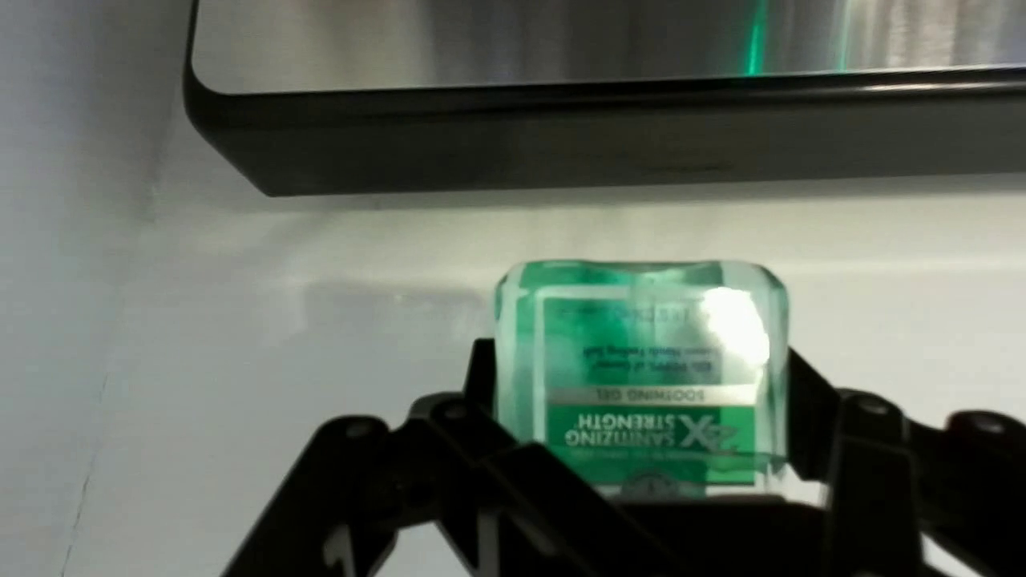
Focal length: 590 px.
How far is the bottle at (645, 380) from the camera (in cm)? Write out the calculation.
Actual size ≈ 6.5 cm
Edge pixels: (497, 380), (787, 381)
Apparent size = sqrt((787 - 497)^2 + (381 - 380)^2) = 290 px
Distance from the camera = focal length * actual size / apparent size = 590 * 6.5 / 290 = 13.2 cm
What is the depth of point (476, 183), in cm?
23.5
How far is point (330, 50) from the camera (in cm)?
19.2
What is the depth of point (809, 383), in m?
0.134
